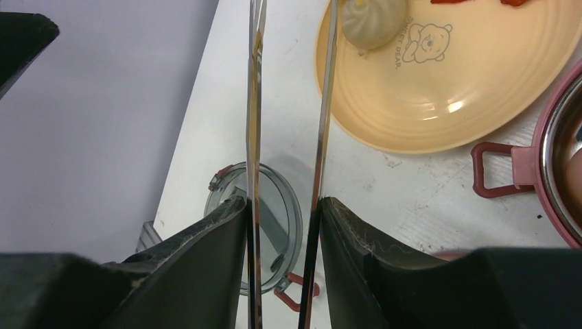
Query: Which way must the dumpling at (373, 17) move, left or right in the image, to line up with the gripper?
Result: left
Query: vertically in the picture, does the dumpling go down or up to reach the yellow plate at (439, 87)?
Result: down
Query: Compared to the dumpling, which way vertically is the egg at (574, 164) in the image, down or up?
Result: down
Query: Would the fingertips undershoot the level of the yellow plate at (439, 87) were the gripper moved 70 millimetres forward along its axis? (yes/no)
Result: yes
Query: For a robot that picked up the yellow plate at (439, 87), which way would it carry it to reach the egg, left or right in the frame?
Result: right
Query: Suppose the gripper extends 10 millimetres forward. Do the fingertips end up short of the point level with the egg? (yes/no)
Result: yes
